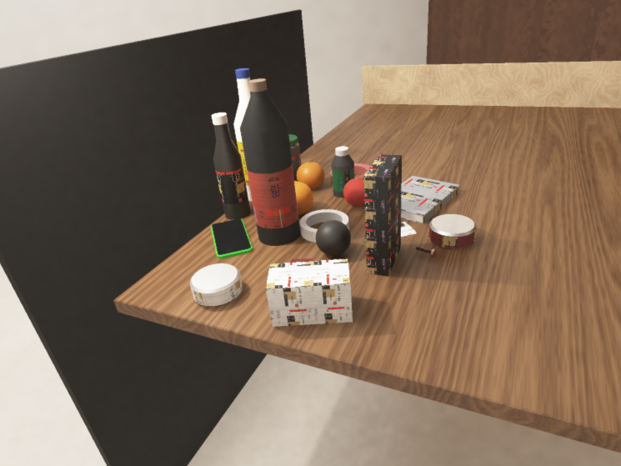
Compute the depth of the bottle at (x=342, y=170) in camera coordinates.

102.2 cm.

Compute the depth of the point at (x=277, y=147) in camera coordinates.

79.4 cm.

Compute the depth of the point at (x=317, y=186) in camera coordinates.

109.7 cm.

Compute the depth of the can at (x=452, y=232) in camera coordinates.

80.3 cm.

Compute the depth of the book at (x=425, y=197) in camera coordinates.

97.0 cm.

Compute the depth of the phone at (x=231, y=238) in camera coordinates.

91.2 cm.

Please estimate how far the phone at (x=231, y=238) lies from the bottle at (x=342, y=170).

30.5 cm.

